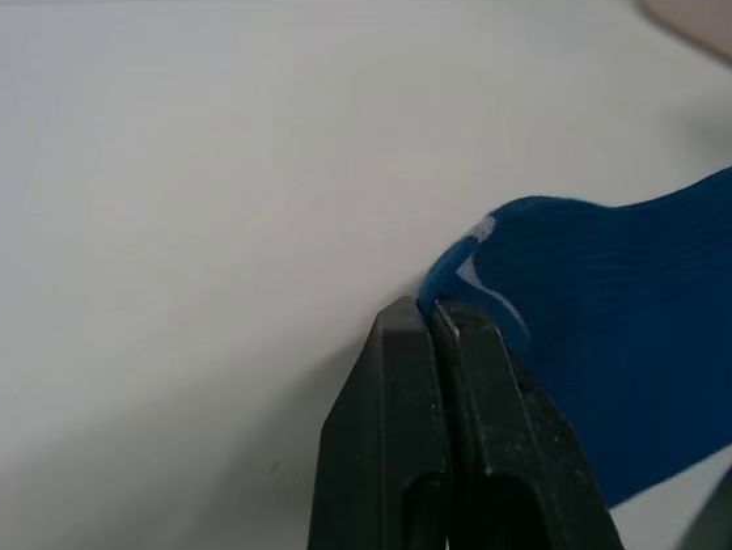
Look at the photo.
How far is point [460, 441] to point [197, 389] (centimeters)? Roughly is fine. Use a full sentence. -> The real-world distance between point [460, 441] and point [197, 389] is approximately 8 centimetres.
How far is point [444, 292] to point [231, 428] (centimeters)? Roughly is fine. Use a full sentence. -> The real-world distance between point [444, 292] and point [231, 428] is approximately 6 centimetres.
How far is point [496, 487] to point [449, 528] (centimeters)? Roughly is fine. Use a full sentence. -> The real-world distance between point [496, 487] and point [449, 528] is approximately 1 centimetre.
